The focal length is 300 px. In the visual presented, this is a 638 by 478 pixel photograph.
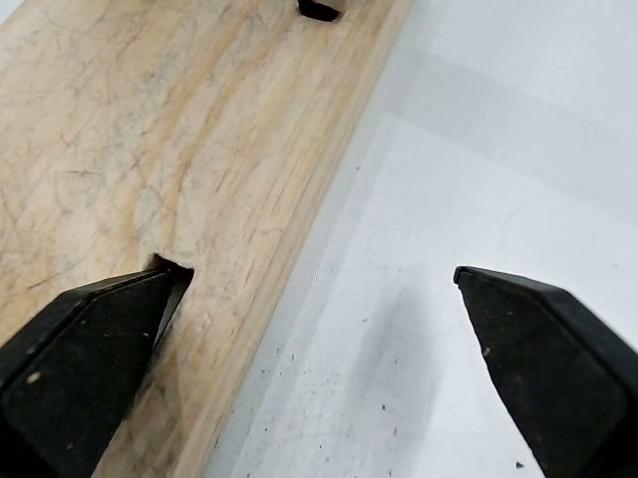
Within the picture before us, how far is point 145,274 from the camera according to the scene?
0.273 feet

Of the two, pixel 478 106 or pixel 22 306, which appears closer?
pixel 22 306

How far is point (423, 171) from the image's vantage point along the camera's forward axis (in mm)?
138

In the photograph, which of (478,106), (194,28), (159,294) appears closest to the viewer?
(159,294)

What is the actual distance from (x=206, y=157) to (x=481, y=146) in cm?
12.1

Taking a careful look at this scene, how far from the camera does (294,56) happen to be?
0.112 meters

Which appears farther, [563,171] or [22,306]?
[563,171]

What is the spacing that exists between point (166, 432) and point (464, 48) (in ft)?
0.677

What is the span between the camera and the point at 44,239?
9.6 centimetres

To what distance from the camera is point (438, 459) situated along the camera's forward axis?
0.343ft

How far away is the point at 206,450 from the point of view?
0.284 feet

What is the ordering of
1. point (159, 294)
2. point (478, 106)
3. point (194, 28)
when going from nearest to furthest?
point (159, 294), point (194, 28), point (478, 106)

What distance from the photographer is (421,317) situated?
0.119m

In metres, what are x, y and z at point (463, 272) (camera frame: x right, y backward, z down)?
(0.046, -0.094, 0.005)

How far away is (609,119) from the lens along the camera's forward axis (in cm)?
14.2

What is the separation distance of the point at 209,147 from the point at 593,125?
173 mm

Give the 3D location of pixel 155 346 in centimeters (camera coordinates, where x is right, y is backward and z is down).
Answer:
(-4.6, -8.6, 2.5)

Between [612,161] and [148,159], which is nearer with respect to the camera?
[148,159]

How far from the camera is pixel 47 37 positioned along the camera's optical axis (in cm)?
11.9

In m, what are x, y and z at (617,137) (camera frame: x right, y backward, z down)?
(0.141, -0.140, -0.056)

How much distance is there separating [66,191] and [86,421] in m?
0.078

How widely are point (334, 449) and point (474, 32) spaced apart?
0.206 meters

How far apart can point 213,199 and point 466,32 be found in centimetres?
16.0
